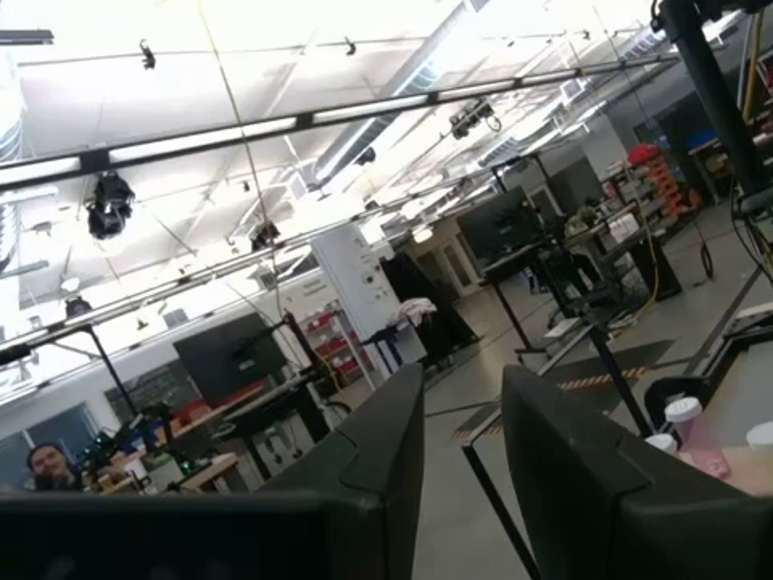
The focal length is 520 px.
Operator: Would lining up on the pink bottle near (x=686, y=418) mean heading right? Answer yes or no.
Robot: yes
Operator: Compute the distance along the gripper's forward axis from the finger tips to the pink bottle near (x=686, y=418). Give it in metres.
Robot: 0.267 m
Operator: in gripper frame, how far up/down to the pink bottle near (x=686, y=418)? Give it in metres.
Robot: down by 0.183 m
